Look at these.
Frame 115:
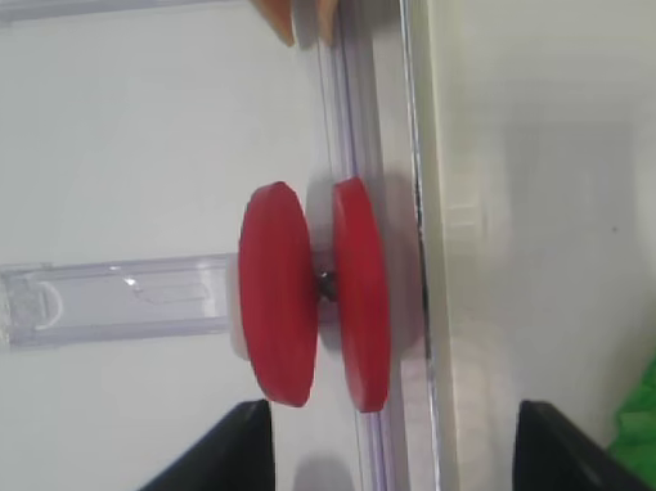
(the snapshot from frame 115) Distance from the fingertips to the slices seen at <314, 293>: 141 millimeters.
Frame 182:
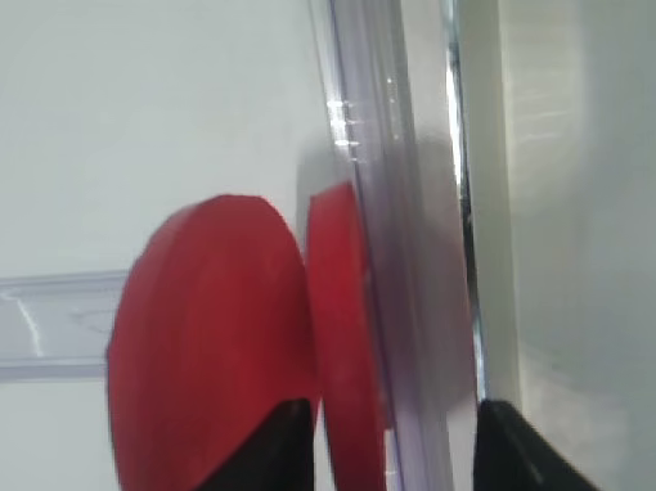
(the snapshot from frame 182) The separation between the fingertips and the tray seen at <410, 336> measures 57 millimeters.
